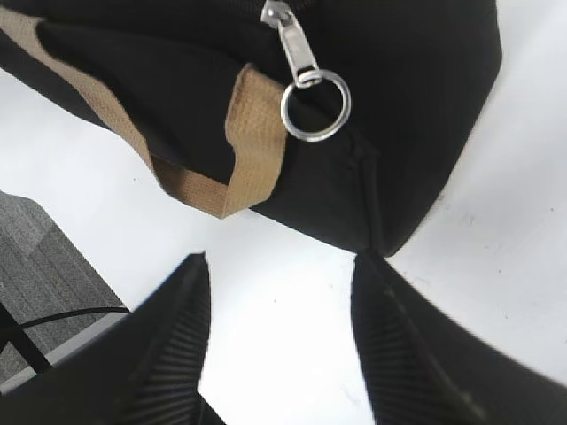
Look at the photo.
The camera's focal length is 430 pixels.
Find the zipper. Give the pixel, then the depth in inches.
(x=306, y=80), 6.2 inches
